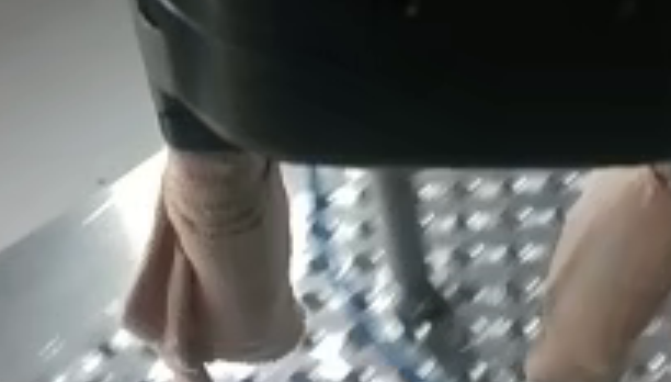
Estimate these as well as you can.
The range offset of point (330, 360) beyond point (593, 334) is 111 millimetres.
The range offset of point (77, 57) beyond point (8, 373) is 120 millimetres.
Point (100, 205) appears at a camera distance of 324 millimetres.
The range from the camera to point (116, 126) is 357 millimetres.
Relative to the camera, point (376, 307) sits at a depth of 270 millimetres.
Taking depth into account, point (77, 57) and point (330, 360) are 193 millimetres apart.
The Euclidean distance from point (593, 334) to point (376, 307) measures 126 millimetres.
